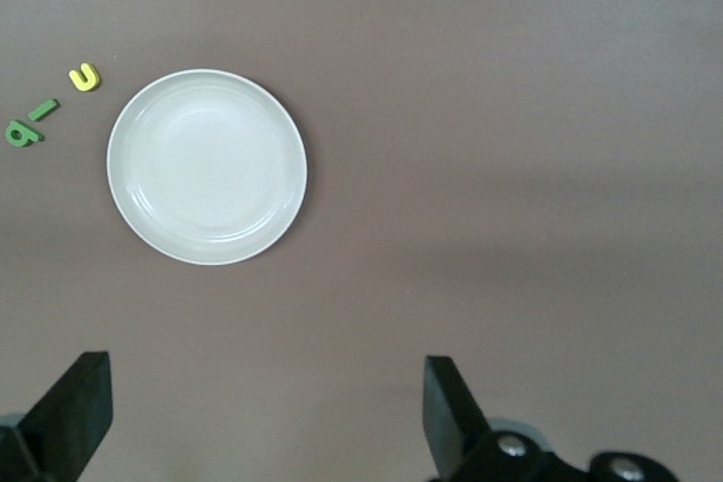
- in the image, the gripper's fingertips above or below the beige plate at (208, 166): Below.
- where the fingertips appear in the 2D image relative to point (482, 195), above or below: Below.
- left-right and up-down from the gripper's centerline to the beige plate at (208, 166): Left: 0.087 metres / up: 0.022 metres.
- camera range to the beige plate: 0.546 metres.
